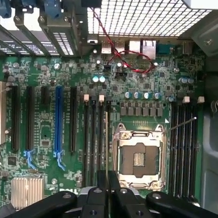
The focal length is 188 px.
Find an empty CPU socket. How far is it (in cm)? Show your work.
Pixel: (139, 154)
Opposite edges: (138, 188), (140, 131)
Apparent size = √((140 - 138)² + (188 - 131)²) = 57 px
Real size ≈ 8.2 cm
Depth = focal length × real size / apparent size = 188 × 8.2 / 57 = 27.0 cm
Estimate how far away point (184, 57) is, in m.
0.27
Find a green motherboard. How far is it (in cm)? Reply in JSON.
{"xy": [150, 84], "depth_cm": 26.9}
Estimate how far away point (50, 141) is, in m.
0.27
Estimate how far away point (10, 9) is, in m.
0.15
